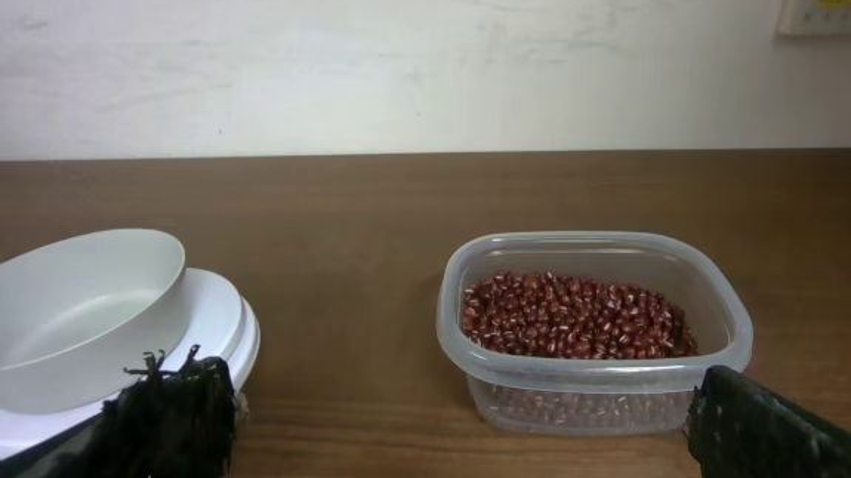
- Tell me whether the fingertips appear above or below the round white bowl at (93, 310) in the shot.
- The fingertips appear below the round white bowl at (93, 310) in the shot.
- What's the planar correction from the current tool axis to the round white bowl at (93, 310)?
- Move 245 millimetres left and 116 millimetres down.
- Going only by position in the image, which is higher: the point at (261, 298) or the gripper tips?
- In the image, the point at (261, 298) appears higher than the gripper tips.
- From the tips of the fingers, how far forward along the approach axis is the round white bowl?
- Roughly 181 millimetres ahead of the tips.
